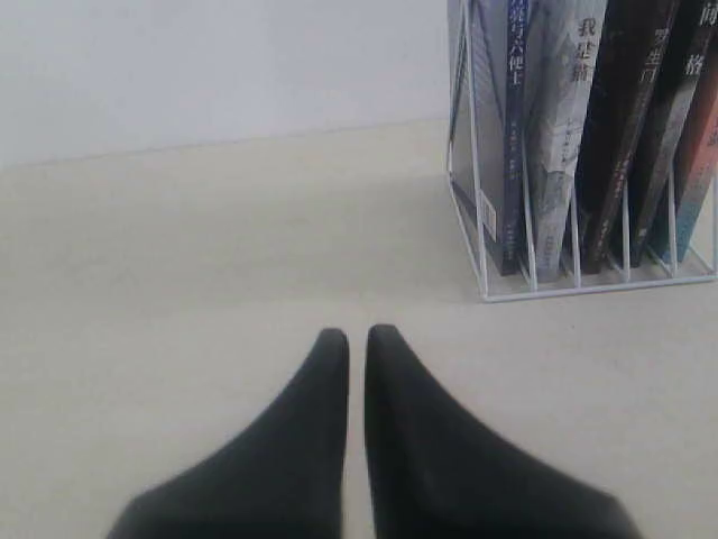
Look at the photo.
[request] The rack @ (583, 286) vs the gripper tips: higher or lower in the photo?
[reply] In the photo, the rack @ (583, 286) appears higher than the gripper tips.
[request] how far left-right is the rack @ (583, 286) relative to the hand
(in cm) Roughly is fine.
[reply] Close to 16cm to the right.
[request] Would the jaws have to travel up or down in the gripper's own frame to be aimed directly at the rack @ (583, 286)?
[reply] Move the gripper down.
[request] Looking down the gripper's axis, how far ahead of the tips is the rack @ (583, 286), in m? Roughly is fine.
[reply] Around 0.26m to go.
